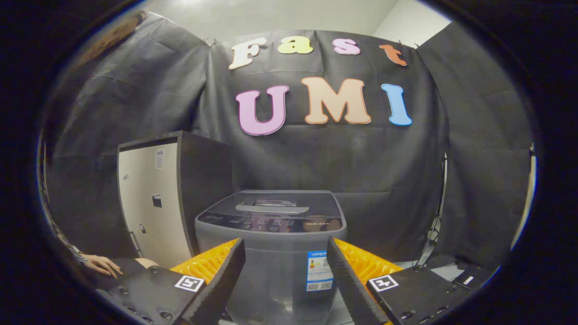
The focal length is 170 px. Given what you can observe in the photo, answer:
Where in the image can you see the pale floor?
[341,313]

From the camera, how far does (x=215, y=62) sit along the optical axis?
0.902m

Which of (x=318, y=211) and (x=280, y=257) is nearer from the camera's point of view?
(x=280, y=257)

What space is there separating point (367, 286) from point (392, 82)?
3.473 ft

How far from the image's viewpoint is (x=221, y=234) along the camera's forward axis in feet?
1.070

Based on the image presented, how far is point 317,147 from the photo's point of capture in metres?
0.788

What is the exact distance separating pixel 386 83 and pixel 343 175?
64.4 centimetres

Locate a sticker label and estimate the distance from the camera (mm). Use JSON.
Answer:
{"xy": [318, 270], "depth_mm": 319}

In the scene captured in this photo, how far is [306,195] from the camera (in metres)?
0.576

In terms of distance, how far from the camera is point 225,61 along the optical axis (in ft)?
2.941

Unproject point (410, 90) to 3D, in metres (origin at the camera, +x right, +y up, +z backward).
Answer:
(0.709, 0.505, -0.725)

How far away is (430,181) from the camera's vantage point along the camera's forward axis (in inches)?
27.70

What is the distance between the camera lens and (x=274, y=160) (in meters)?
0.834

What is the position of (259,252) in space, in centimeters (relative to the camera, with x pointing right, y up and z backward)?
(-6.5, -22.4, -31.8)

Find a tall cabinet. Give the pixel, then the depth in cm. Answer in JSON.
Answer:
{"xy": [152, 204], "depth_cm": 33.3}

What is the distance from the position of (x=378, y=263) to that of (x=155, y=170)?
0.474 metres

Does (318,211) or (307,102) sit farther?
(307,102)

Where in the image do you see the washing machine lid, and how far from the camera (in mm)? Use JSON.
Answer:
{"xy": [275, 205], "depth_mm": 475}

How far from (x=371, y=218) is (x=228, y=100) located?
3.492 ft

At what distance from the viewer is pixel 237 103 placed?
2.858 feet

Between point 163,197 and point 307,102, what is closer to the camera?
point 163,197
